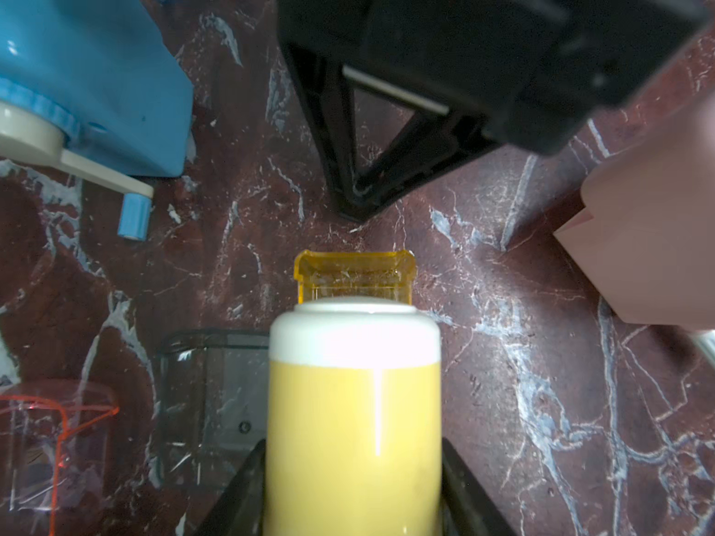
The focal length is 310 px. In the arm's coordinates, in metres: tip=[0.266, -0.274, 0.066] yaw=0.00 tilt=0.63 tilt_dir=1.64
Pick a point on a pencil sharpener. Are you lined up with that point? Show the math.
Pencil sharpener: pixel (353, 421)
Where the gripper would land if it went straight down: (352, 449)
Error right in the picture ≈ 0.002 m
Error up in the picture ≈ 0.016 m
Picture right, in the arm's axes = (cos(yaw), sin(yaw)) = (cos(0.00), sin(0.00)) = (1.000, 0.000)
Picture up, in the arm's axes = (-sin(yaw), cos(yaw)) = (0.000, 1.000)
Move = error right * picture right + error up * picture up = 0.002 * (1.000, 0.000) + 0.016 * (0.000, 1.000) = (0.002, 0.016) m
New position = tip + move = (0.266, -0.274) + (0.002, 0.016) = (0.268, -0.258) m
Distance to move = sqrt(0.002^2 + 0.016^2) = 0.016 m
Lined up (within 0.02 m)? 0.016 < 0.02, so yes
